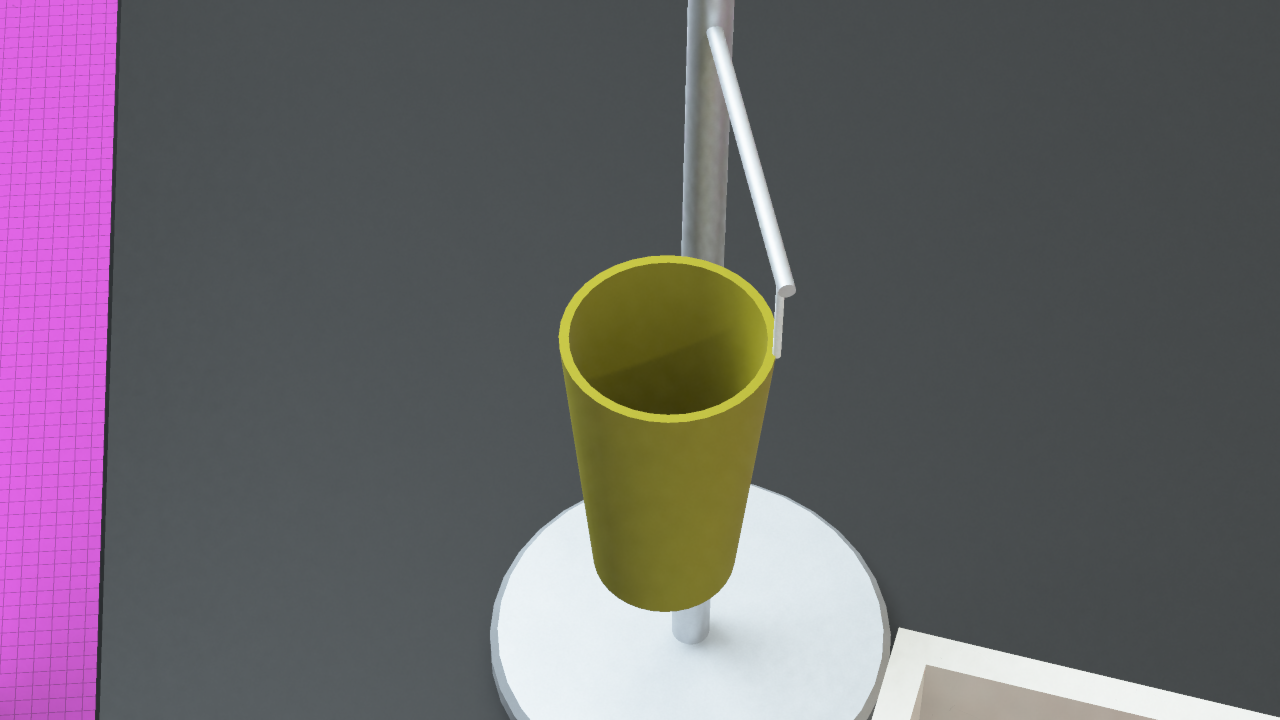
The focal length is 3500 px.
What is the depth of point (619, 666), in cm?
132.4
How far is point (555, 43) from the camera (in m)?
1.56
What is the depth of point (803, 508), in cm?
137.3
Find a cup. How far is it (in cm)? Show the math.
Location: (660, 463)
Edges: (574, 438), (761, 428)
Apparent size = √((761 − 574)² + (438 − 428)²) = 187 px
True size ≈ 5.7 cm
Depth = focal length × true size / apparent size = 3500 × 5.7 / 187 = 106.7 cm
